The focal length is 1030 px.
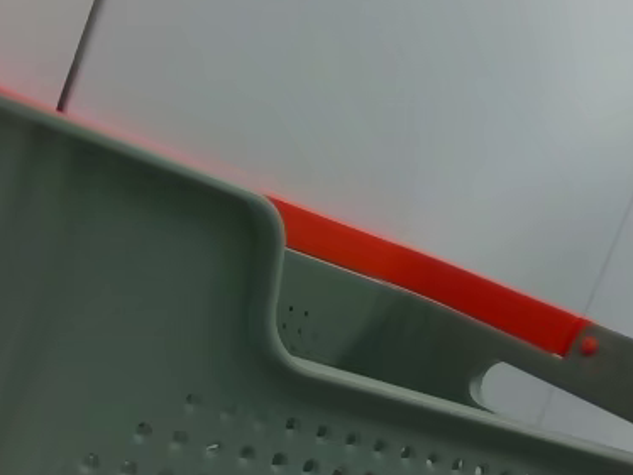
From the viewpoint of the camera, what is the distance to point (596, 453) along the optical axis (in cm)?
32.7

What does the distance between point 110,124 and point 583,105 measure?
329mm

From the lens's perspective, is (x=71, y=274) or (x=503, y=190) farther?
(x=503, y=190)

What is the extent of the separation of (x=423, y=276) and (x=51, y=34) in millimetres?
247

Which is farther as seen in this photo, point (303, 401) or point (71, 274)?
point (303, 401)

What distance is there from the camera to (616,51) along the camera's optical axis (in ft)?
2.256

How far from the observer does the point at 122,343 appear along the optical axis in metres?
0.243

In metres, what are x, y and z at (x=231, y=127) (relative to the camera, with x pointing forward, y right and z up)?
(0.534, -0.044, 0.057)

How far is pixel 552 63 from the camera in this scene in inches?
25.85

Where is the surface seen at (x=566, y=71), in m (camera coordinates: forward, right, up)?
(0.665, 0.156, 0.104)

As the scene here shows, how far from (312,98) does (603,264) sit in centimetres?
27.8

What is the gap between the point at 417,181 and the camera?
615 mm

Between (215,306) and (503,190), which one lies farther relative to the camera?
(503,190)

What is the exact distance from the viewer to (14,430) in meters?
0.237

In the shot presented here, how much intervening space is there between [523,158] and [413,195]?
0.089m

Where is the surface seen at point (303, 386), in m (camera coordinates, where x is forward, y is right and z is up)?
(0.268, -0.003, -0.039)

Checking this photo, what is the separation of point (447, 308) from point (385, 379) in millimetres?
53

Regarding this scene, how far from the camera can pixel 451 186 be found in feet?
2.071

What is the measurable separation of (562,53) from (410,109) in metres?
0.123

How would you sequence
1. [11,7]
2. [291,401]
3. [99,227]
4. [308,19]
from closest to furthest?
[99,227] < [291,401] < [11,7] < [308,19]

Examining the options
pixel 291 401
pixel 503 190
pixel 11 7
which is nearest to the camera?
pixel 291 401

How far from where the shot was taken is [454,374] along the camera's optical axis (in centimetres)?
56.5

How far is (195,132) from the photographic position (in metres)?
0.524
